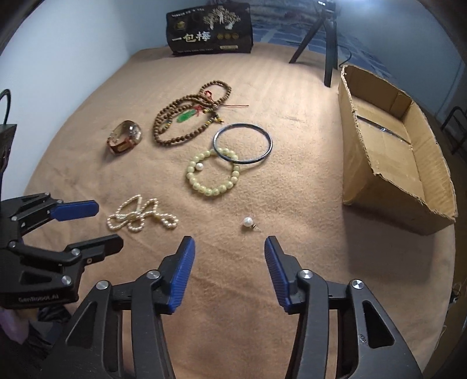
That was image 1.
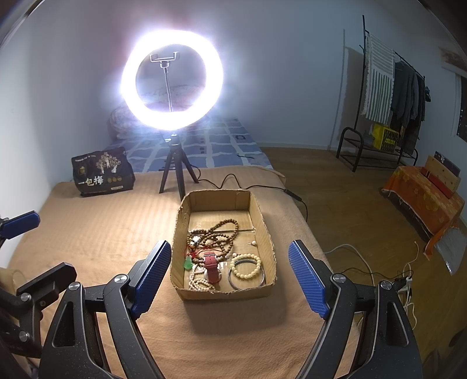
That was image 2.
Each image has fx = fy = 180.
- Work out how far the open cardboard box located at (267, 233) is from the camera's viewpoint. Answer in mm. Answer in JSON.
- {"result_mm": 338}
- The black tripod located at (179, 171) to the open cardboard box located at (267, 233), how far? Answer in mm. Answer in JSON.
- {"result_mm": 290}
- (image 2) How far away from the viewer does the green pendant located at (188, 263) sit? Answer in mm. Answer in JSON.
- {"result_mm": 332}
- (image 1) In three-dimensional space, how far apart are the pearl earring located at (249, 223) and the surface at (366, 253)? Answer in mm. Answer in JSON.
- {"result_mm": 130}
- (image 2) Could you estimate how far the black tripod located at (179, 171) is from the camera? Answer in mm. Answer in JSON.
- {"result_mm": 479}
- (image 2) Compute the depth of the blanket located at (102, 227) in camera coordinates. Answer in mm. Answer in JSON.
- {"result_mm": 404}
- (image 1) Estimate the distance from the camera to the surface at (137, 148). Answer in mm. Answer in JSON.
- {"result_mm": 229}
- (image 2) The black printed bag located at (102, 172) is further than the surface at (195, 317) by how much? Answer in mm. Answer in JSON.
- {"result_mm": 252}
